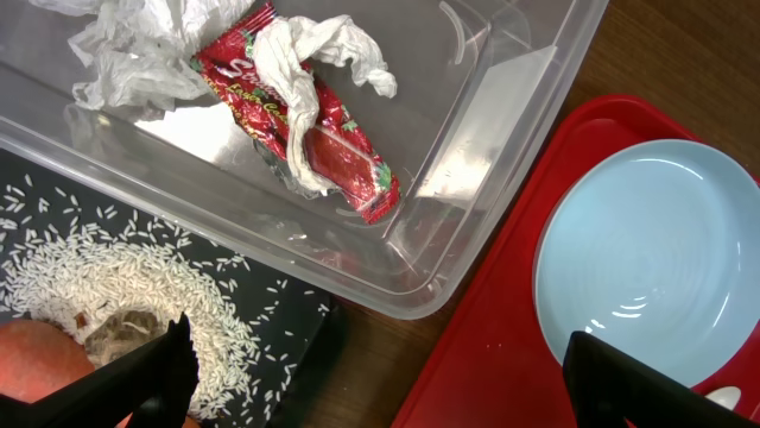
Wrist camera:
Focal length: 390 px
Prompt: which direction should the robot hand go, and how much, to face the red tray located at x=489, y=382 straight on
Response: About 80 mm right and 161 mm down.

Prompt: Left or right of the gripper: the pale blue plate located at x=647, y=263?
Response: From what I can see, right.

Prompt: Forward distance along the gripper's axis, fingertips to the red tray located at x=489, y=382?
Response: The red tray located at x=489, y=382: 128 mm.

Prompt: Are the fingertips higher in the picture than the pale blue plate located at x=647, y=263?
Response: No.

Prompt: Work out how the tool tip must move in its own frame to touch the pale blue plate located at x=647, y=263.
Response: It's 199 mm right, 85 mm down and 169 mm forward.

